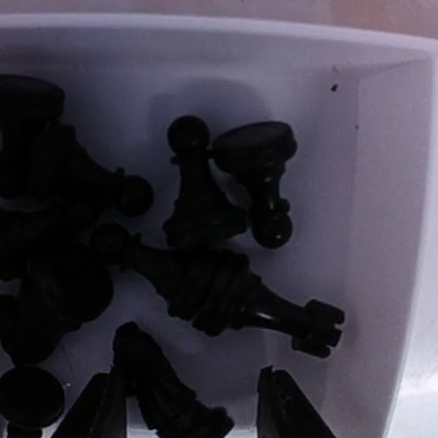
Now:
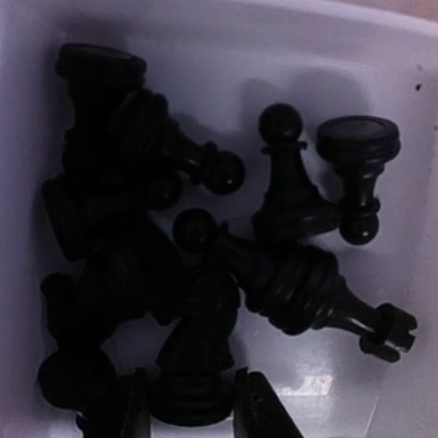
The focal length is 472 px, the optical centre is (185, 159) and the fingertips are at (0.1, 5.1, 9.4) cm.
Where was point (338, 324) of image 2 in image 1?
[258, 323]
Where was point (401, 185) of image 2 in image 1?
[329, 185]
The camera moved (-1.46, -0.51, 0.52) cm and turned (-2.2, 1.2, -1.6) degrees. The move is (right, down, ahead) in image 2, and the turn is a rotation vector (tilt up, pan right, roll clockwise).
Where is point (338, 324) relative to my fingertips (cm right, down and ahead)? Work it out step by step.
In image 1: (258, 323)
Lens distortion: too large to triangulate
Estimated depth ≈ 8.2 cm
Right of the camera ≈ 2.9 cm
Down from the camera ≈ 3.1 cm
Offset = (right, down, depth) - fingertips = (2.9, 3.1, 8.2) - (0.1, 5.1, 9.4) = (2.8, -2.0, -1.2) cm
If I closed now, would that point be between the fingertips? no
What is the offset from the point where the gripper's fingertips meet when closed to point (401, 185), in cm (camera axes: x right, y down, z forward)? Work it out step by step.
In image 1: (329, 185)
Lens distortion: too large to triangulate
Estimated depth ≈ 9.1 cm
Right of the camera ≈ 4.5 cm
Down from the camera ≈ 0.6 cm
Offset = (right, down, depth) - fingertips = (4.5, 0.6, 9.1) - (0.1, 5.1, 9.4) = (4.4, -4.5, -0.3) cm
If I closed now, would that point be between the fingertips? no
